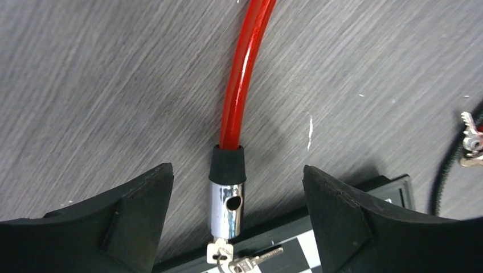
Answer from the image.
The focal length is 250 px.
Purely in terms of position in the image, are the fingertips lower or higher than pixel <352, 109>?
Lower
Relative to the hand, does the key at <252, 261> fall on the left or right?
Right
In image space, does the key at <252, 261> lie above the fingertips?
No
